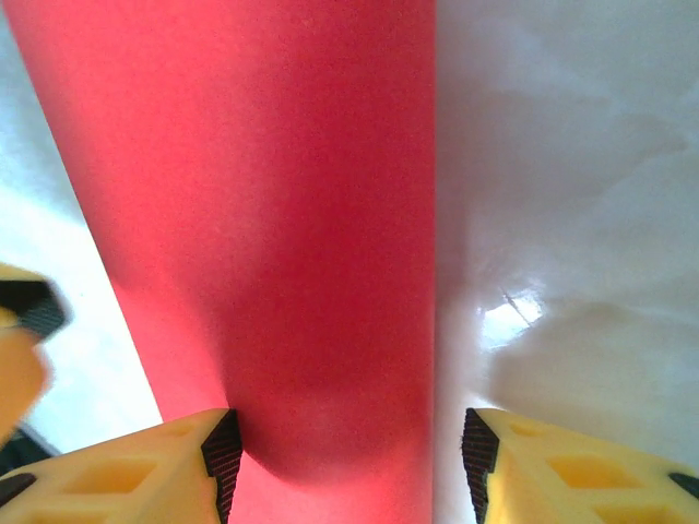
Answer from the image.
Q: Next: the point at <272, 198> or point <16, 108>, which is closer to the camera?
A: the point at <272, 198>
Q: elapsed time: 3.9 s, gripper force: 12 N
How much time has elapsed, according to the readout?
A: The elapsed time is 3.9 s.
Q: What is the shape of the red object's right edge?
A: A straight line
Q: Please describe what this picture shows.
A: A flat red object lies on a pale, shiny surface, with yellow gripper fingers with black ridged tips at the bottom and another yellow and black object partly in view at the left edge.
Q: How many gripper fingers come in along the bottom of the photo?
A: Two fingers
